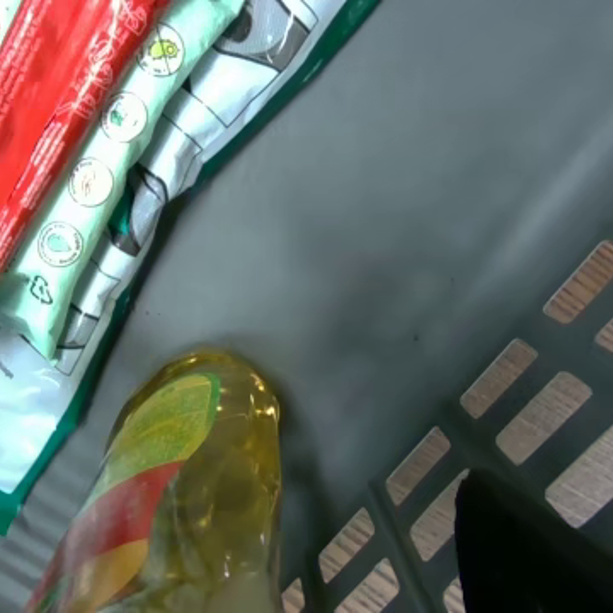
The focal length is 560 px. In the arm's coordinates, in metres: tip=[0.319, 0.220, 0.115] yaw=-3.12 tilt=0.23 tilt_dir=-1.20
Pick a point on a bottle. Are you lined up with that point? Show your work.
Bottle: pixel (169, 544)
Where the gripper would land: (251, 361)
Error right in the picture ≈ -0.010 m
Error up in the picture ≈ -0.008 m
Picture right, in the arm's axes = (cos(yaw), sin(yaw)) = (cos(-3.12), sin(-3.12)) = (-1.000, -0.022)
Picture up, in the arm's axes = (-sin(yaw), cos(yaw)) = (0.022, -1.000)
Move = error right · picture right + error up · picture up = -0.010 · (-1.000, -0.022) + (-0.008) · (0.022, -1.000) = (0.010, 0.008) m
New position = tip + move = (0.319, 0.220) + (0.010, 0.008) = (0.329, 0.228) m
Length of the move = √(0.010² + 0.008²) = 0.013 m
Lined up (within 0.02 m)? 0.013 < 0.02, so yes
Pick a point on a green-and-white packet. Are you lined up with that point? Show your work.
Green-and-white packet: pixel (29, 303)
Where the gripper would land: (251, 361)
Error right in the picture ≈ -0.064 m
Error up in the picture ≈ 0.018 m
Picture right, in the arm's axes = (cos(yaw), sin(yaw)) = (cos(-3.12), sin(-3.12)) = (-1.000, -0.022)
Picture up, in the arm's axes = (-sin(yaw), cos(yaw)) = (0.022, -1.000)
Move = error right · picture right + error up · picture up = -0.064 · (-1.000, -0.022) + 0.018 · (0.022, -1.000) = (0.064, -0.017) m
New position = tip + move = (0.319, 0.220) + (0.064, -0.017) = (0.383, 0.203) m
Length of the move = √(0.064² + (-0.017)²) = 0.066 m
Lined up (within 0.02 m)? 0.066 ≥ 0.02, so no
